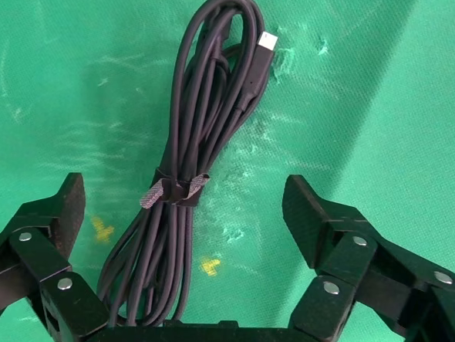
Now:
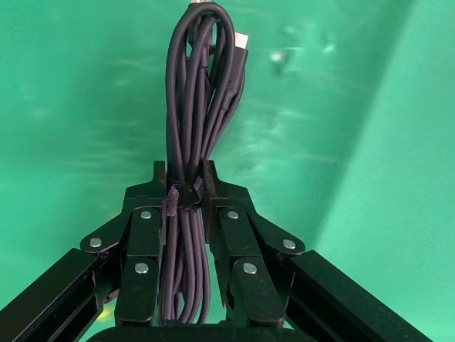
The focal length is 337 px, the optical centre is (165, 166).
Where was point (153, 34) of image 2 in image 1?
[138, 30]
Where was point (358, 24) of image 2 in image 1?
[354, 26]
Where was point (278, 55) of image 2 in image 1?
hidden
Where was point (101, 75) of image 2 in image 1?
[83, 73]
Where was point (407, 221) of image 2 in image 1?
[399, 232]
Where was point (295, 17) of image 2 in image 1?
[289, 17]
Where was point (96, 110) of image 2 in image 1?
[77, 110]
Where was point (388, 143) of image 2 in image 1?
[382, 152]
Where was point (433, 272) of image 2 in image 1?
hidden
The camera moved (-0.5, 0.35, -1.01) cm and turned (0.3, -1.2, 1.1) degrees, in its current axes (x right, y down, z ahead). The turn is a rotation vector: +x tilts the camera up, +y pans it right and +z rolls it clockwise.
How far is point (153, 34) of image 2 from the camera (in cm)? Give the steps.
Same point in image 1: (138, 30)
Lens distortion: small
Corrected for the turn = (138, 30) rotated by (-0.3, 1.2, -1.1) degrees = (143, 33)
Disparity in x = 143 - 153 = -10 px
Pixels from centre = 143 - 165 = -22 px
Depth = (focal length * move right - pixels from centre * move ahead) / disparity = (337 * (-0.5) - (-22) * (-1.01)) / (-10) = (-168.5 - 22.22) / (-10) = -190.72 / (-10) = 19.1 cm
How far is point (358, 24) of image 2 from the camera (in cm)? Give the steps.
Same point in image 1: (354, 26)
Lens distortion: small
Corrected for the turn = (354, 26) rotated by (-0.3, 1.2, -1.1) degrees = (360, 23)
Disparity in x = 360 - 358 = 2 px, too small to triangulate
Depth by eye: about 18.1 cm
